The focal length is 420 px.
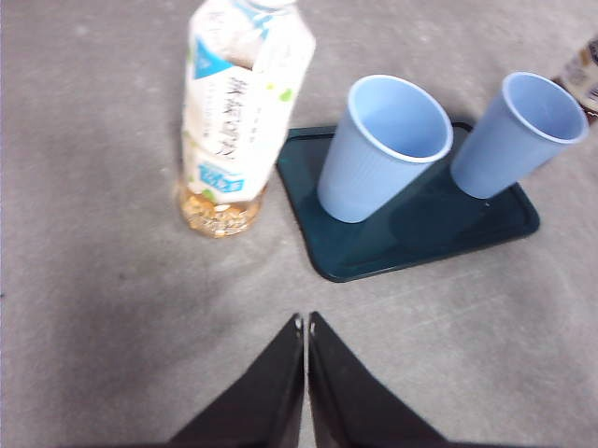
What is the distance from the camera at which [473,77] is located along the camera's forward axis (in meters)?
0.597

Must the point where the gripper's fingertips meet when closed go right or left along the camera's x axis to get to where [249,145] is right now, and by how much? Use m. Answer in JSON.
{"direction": "left", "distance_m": 0.034}

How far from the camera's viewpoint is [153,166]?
1.205 feet

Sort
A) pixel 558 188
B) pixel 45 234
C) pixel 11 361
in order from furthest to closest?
1. pixel 558 188
2. pixel 45 234
3. pixel 11 361

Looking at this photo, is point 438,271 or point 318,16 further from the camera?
point 318,16

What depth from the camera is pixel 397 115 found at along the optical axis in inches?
14.19

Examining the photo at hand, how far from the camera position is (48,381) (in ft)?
0.874

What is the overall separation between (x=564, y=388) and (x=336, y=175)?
27.8cm

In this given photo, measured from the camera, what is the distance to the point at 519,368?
375 mm

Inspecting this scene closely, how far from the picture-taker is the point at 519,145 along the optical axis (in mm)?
385

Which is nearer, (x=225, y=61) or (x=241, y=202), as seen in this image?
(x=225, y=61)

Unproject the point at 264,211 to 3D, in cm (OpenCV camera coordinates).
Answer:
(-3.7, -1.2, 37.9)

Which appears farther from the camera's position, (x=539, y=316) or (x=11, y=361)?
(x=539, y=316)

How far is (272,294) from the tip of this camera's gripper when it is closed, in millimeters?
220

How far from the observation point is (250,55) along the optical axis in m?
0.209

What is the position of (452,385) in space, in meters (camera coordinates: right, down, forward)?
(0.119, 0.131, 0.348)

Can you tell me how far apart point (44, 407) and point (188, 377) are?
85 millimetres

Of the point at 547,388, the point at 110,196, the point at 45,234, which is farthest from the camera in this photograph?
the point at 547,388

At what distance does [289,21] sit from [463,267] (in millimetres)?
295

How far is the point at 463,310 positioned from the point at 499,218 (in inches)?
5.02

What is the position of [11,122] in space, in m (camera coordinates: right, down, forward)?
(-0.241, -0.084, 0.349)

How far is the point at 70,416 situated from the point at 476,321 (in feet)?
1.067

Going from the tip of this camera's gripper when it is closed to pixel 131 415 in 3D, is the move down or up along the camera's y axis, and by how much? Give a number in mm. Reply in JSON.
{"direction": "down", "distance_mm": 92}

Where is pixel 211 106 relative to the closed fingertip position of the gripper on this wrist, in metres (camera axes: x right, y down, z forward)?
(-0.053, -0.094, 0.109)

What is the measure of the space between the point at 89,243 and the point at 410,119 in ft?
0.892

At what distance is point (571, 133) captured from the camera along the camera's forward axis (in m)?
0.398

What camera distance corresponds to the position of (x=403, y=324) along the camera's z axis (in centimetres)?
36.3
